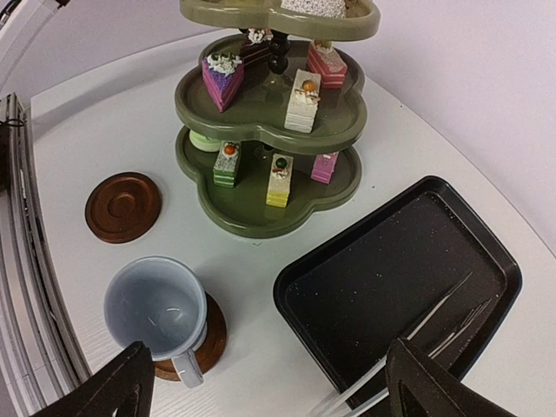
**For my depth test, please say which of the point at [138, 119] and the point at [403, 306] is the farther object.**
The point at [138, 119] is deeper.

**I wonder if the point at [413, 357] is further away from the camera than the point at [367, 131]. True or false?**
false

**Looking at this photo, is the point at [458, 232] farther from the camera than the point at [359, 16]? True or false?**
true

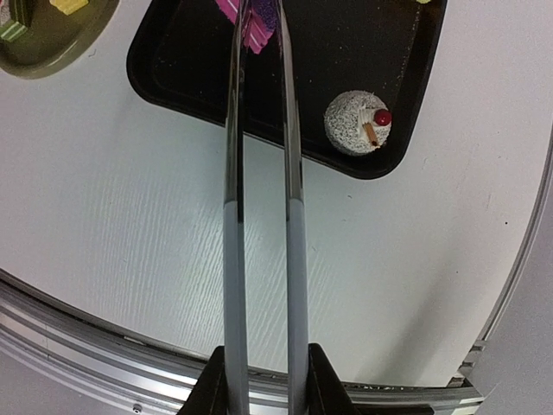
**For my depth test, please say which of the point at [462, 335] and the point at [93, 277] is the farther object.**
The point at [462, 335] is deeper.

**Looking at this photo, is the point at [308, 358] farther from the camera than the point at [121, 154]? True or false?**
false

